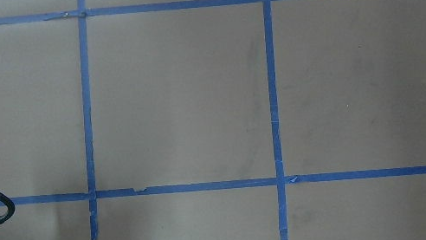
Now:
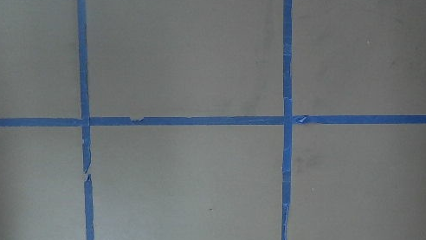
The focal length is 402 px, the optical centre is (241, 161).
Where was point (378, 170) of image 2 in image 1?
[370, 221]
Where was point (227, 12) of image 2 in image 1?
[217, 88]
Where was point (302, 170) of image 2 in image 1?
[298, 227]
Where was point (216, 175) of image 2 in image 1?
[216, 237]
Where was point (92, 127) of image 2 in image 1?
[98, 200]
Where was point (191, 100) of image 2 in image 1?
[190, 168]
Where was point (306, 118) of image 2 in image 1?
[297, 177]
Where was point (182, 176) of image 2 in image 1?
out of view
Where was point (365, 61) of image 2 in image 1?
[347, 123]
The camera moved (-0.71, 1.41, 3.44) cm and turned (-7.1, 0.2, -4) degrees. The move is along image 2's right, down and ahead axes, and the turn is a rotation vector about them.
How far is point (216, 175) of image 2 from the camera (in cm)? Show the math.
Match in image 1: (216, 237)
Lens distortion: small
Corrected for the turn = (216, 237) rotated by (7.1, -0.2, 4) degrees = (212, 184)
Disparity in y = 184 - 175 = 9 px, too small to triangulate
Depth by eye ≈ 48.7 cm
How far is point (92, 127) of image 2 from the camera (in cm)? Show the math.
Match in image 1: (98, 200)
Lens distortion: small
Corrected for the turn = (98, 200) rotated by (7.1, -0.2, 4) degrees = (96, 140)
Disparity in y = 140 - 127 = 13 px
Pixels from centre = 140 - 161 = -21 px
Depth = (focal length · move down - pixels from centre · move ahead) / disparity = (402 · 1.41 - (-21) · 3.44) / 13 = (566.82 - (-72.24)) / 13 = 639.06 / 13 = 49.2 cm
